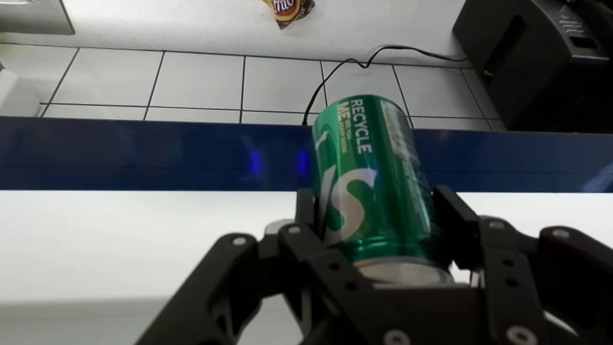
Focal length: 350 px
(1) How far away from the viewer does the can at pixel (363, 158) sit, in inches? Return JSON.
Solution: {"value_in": 6.1}
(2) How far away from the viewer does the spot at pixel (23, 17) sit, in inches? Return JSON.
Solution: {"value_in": 31.4}
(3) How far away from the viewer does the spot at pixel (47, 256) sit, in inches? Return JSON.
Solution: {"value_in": 13.2}
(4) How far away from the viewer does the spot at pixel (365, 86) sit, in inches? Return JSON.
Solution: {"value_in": 35.8}
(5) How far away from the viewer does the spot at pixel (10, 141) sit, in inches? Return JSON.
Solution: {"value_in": 10.8}
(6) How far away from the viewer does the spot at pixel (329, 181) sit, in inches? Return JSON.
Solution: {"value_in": 6.1}
